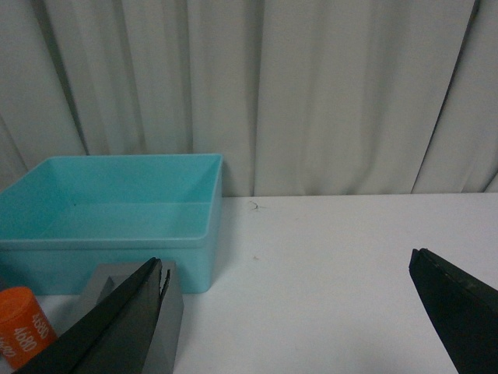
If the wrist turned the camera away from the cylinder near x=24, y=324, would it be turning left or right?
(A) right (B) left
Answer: A
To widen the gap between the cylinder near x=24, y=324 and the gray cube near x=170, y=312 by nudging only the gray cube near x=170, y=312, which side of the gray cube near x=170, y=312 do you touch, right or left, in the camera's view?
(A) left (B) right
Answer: A
